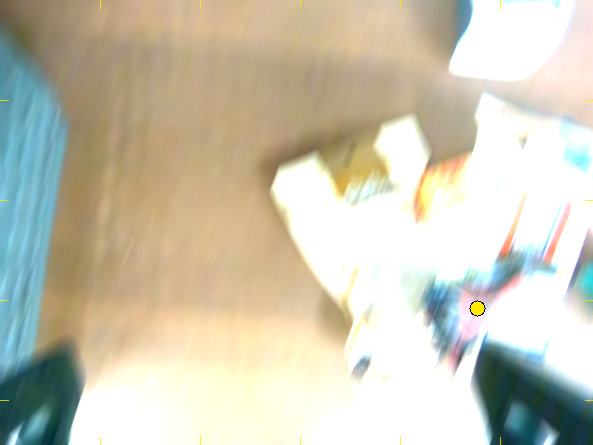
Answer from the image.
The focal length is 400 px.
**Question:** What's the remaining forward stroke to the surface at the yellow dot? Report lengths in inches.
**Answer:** 8.1 in

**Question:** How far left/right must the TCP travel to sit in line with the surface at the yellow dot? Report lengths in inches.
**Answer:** Right 6.7 in

